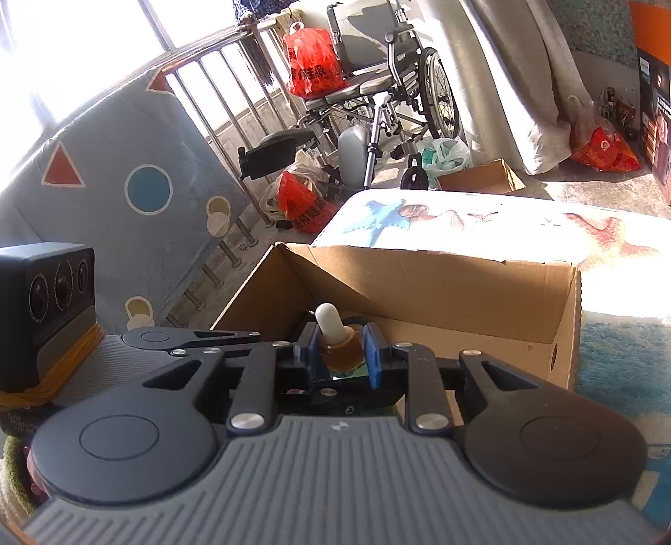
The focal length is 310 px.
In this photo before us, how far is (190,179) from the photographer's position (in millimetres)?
1299

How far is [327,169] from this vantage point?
4.974 feet

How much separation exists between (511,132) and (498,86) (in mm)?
214

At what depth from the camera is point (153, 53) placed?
3.993 ft

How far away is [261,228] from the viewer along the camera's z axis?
5.649 ft

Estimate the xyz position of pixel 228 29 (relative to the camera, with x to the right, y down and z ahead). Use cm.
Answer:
(-63.5, -130.2, 136.1)

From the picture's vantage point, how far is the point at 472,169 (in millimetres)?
1152

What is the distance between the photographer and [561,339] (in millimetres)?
200

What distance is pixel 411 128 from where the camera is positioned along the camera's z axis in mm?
1362

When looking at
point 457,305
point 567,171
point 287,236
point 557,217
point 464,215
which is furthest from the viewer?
point 287,236

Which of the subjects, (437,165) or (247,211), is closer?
(437,165)

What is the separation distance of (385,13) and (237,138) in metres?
1.017

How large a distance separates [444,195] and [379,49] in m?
1.284

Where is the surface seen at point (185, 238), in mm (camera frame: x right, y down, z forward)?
(-704, -87, 1312)

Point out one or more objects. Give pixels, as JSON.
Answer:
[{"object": "white bulb", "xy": [328, 319]}]

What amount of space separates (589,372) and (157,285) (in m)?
1.450

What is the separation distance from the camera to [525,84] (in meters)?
0.847

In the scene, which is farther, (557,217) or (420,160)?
(420,160)
